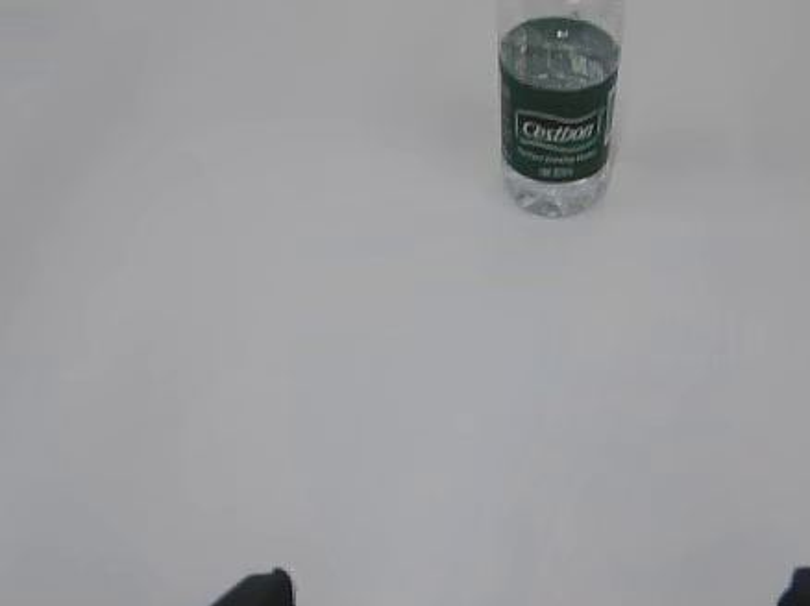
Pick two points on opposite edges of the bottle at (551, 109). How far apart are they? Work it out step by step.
True size ≈ 5.3 cm
Opposite edges: (500, 109), (614, 109)
Size in the image = 614 − 500 = 114 px
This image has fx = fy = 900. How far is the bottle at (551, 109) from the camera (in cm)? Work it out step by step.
Depth = focal length × true size ÷ size in the image = 900 × 5.3 ÷ 114 = 41.8 cm
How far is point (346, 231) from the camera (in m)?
0.467
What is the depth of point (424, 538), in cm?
36.5
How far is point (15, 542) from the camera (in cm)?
36.6
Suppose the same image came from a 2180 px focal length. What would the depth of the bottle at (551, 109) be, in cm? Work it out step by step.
Depth = focal length × true size ÷ size in the image = 2180 × 5.3 ÷ 114 = 101.4 cm
